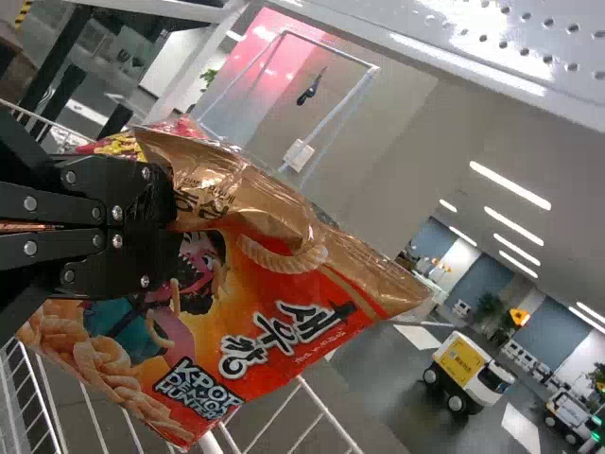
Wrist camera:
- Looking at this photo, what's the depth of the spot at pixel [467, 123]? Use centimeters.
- Roughly 169.9 cm.
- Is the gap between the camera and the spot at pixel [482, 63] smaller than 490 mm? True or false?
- true
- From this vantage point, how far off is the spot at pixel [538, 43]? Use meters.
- 0.247 m or so.
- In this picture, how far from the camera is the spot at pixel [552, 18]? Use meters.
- That's 0.247 m.
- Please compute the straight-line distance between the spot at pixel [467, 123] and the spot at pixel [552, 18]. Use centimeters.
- Best guess: 159.4 cm.
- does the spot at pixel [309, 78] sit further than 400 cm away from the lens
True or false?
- false
